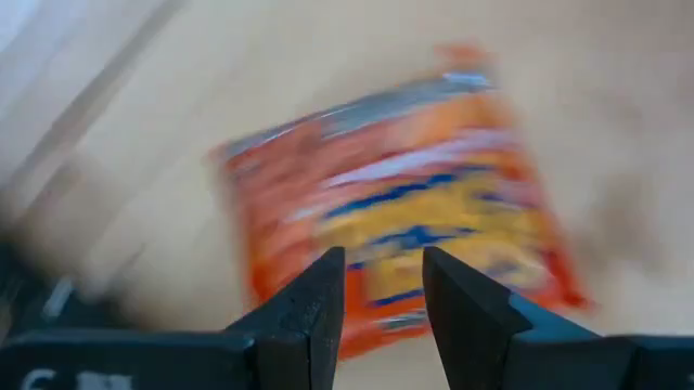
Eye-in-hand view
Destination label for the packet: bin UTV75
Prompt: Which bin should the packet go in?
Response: Bin UTV75

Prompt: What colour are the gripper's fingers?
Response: The gripper's fingers are black.

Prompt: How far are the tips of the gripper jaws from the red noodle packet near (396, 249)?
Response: 2.9 centimetres

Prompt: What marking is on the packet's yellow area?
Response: Blurry dark blue markings

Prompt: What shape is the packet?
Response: Roughly rectangular

